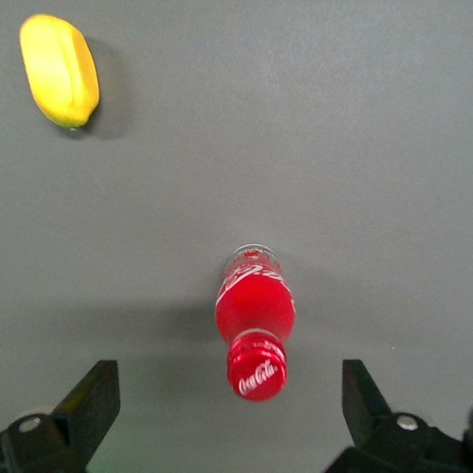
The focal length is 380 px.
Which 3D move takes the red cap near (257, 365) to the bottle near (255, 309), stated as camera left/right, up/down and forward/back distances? Left: 0.0 cm, then up: 1.6 cm, then forward: 3.9 cm
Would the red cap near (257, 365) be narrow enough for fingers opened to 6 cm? Yes
